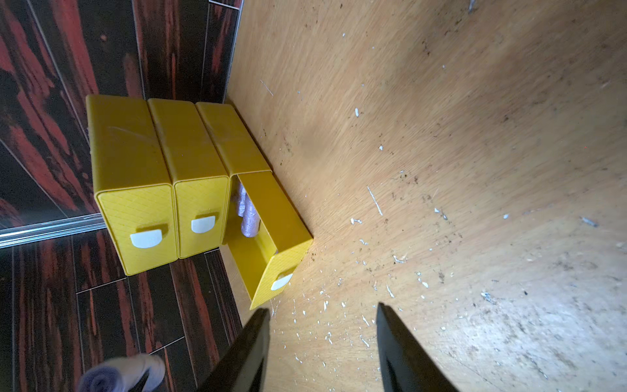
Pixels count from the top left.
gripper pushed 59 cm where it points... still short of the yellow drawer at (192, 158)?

Nope

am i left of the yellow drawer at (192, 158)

Nope

